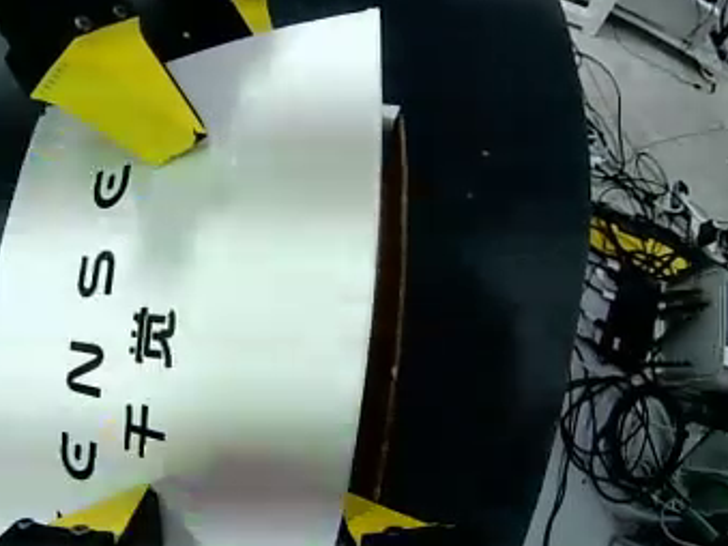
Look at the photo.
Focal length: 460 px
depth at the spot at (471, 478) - 16 cm
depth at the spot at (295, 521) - 9 cm
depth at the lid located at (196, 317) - 10 cm
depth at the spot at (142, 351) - 10 cm
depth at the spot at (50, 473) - 10 cm
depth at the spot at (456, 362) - 17 cm
